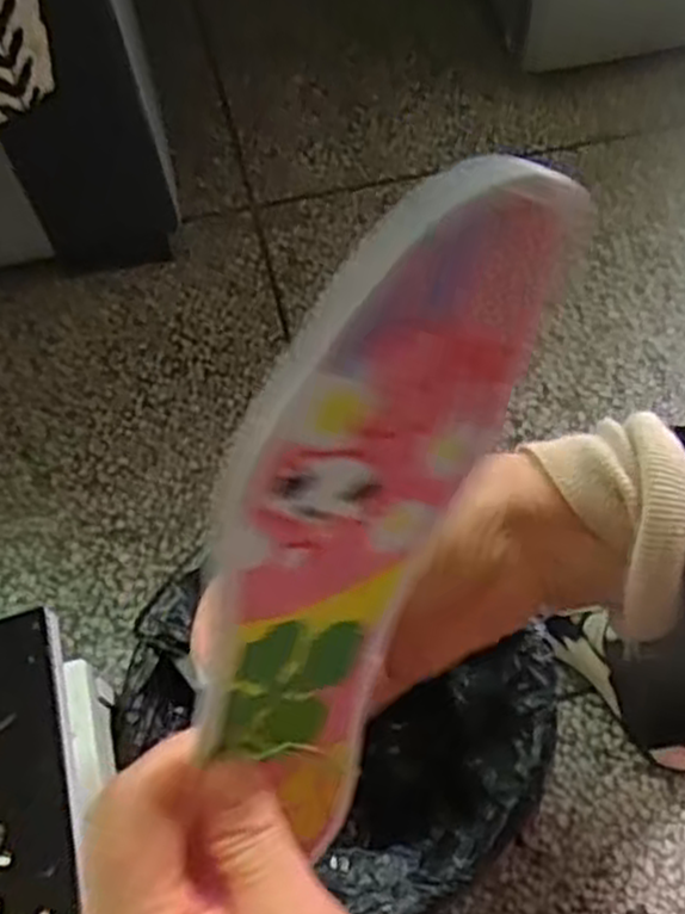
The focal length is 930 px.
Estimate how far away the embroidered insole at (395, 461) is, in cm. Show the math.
Edges: (571, 178), (297, 841)
Actual size ≈ 19.6 cm
Apparent size = √((571 - 297)² + (841 - 178)²) = 717 px
Depth = focal length × actual size / apparent size = 930 × 19.6 / 717 = 25.4 cm
